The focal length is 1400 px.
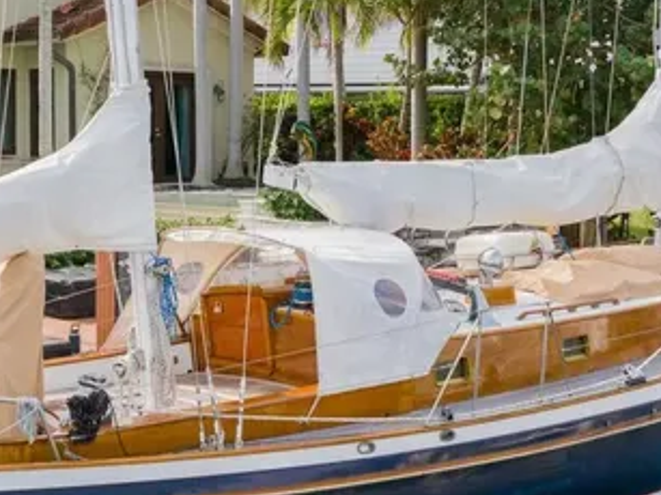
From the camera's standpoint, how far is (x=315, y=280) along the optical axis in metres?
9.82

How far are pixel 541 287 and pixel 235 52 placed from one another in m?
17.6

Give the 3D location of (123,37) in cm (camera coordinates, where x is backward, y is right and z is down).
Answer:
(-930, -138, -140)

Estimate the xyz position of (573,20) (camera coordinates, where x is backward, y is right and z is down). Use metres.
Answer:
(-20.27, 3.46, -3.24)

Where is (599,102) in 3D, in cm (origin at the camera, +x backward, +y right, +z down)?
(-2105, 397, -215)

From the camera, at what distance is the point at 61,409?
10.5 metres

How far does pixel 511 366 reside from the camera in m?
11.2

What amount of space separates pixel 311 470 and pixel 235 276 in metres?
2.08

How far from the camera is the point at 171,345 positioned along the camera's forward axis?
10.4m

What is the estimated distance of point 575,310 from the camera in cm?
1189

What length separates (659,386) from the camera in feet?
37.5

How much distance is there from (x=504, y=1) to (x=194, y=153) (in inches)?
413

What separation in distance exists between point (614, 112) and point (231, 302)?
1118 cm

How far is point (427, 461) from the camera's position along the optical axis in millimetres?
10108

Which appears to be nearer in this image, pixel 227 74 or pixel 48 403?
pixel 48 403

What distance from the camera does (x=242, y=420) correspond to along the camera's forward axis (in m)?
9.69

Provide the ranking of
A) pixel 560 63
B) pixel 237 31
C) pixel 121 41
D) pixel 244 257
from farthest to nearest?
pixel 237 31
pixel 560 63
pixel 244 257
pixel 121 41

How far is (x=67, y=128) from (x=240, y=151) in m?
4.18

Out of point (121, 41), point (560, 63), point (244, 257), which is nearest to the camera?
point (121, 41)

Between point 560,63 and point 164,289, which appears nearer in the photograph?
point 164,289

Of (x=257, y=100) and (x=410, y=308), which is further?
(x=257, y=100)

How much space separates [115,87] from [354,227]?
8.42 feet

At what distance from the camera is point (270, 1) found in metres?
25.6
